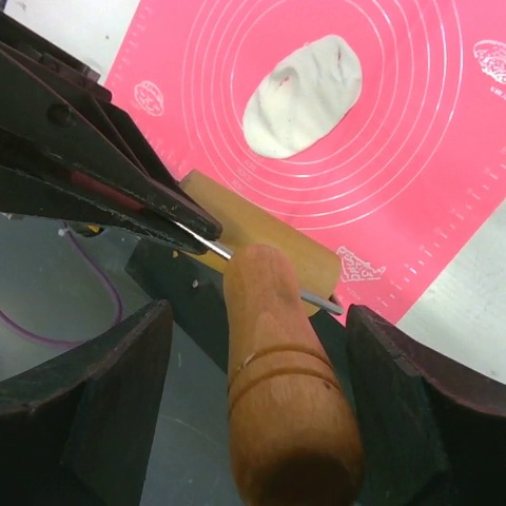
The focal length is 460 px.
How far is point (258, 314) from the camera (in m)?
0.14
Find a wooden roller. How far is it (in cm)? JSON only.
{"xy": [252, 227], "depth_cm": 22.5}
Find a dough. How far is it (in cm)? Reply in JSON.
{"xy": [302, 99], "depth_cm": 40.7}
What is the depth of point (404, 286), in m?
0.39
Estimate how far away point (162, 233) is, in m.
0.19
